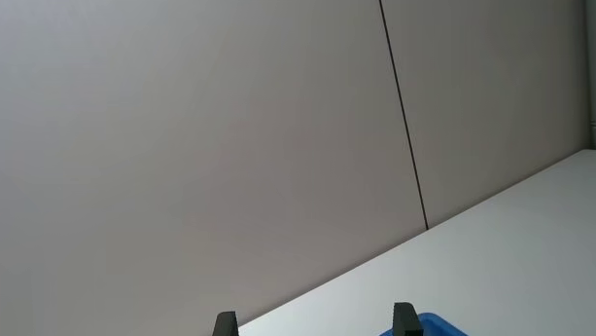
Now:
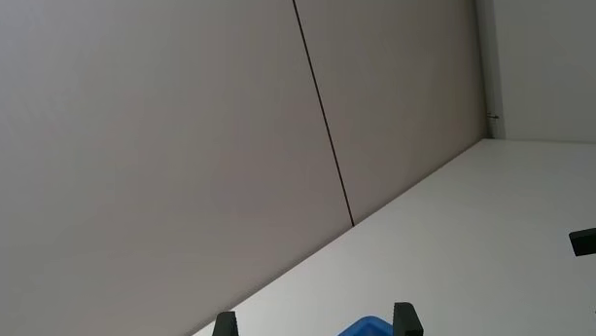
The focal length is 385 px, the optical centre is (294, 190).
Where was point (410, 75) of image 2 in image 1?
[501, 79]
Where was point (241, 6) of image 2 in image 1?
[331, 13]
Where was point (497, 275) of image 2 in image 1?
[577, 292]
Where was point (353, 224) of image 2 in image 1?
[427, 227]
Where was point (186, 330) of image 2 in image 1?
[259, 307]
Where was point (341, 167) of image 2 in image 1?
[419, 169]
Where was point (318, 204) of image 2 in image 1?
[393, 203]
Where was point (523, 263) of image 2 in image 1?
out of view
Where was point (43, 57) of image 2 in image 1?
[162, 61]
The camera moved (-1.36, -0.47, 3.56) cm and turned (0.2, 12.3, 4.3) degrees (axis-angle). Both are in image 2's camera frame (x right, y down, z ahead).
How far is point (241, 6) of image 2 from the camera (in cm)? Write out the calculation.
Match in image 1: (331, 13)
Lens distortion: small
With the camera's turn undone = (331, 13) rotated by (-0.2, -12.3, -4.3) degrees = (235, 14)
Parallax in y = 14 - 6 = 8 px, too small to triangulate
Estimated depth ~ 50.8 cm
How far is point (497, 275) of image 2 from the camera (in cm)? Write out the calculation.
Match in image 1: (577, 292)
Lens distortion: small
With the camera's turn undone = (577, 292) rotated by (-0.2, -12.3, -4.3) degrees = (472, 265)
Parallax in x = 472 - 497 = -25 px
Pixels from centre = 472 - 294 = 178 px
Depth = (focal length * move right - pixels from centre * move ahead) / parallax = (385 * (-1.36) - 178 * 3.56) / (-25) = (-523.6 - 633.68) / (-25) = -1157.28 / (-25) = 46.3 cm
